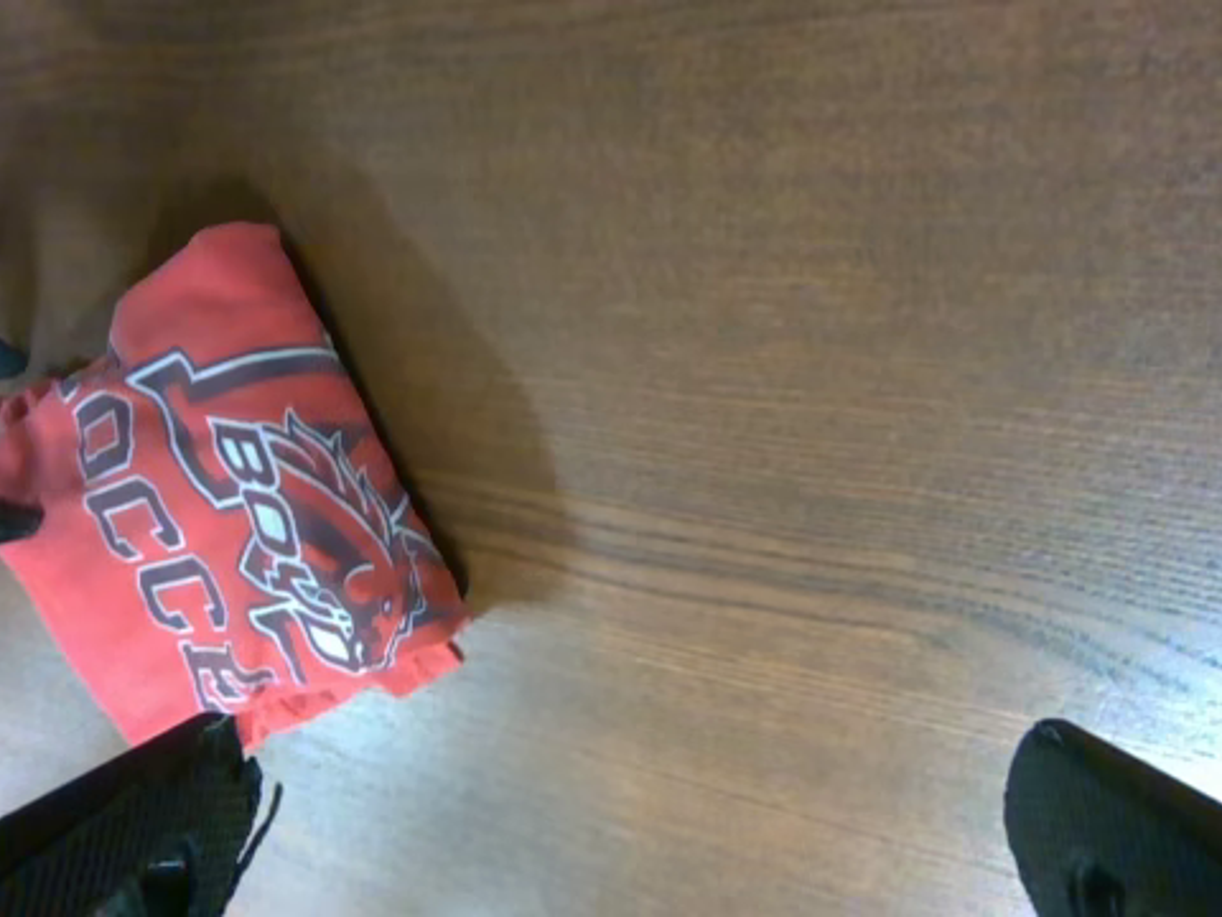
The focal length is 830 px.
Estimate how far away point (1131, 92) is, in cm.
19.1
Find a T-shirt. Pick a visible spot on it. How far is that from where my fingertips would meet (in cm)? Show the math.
Where the fingertips would meet: at (627, 759), depth ≈ 9.5 cm
T-shirt: at (232, 571), depth ≈ 28.8 cm
Forward = object depth − fingertip depth = 28.8 − 9.5 = 19.3 cm
Right of the fingertips ≈ -13.8 cm
Down from the fingertips ≈ 0.6 cm
Distance = √(forward² + right² + down²) = √(19.3² + (-13.8)² + 0.6²) = 23.7 cm
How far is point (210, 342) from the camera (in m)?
0.274
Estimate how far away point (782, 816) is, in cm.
28.3
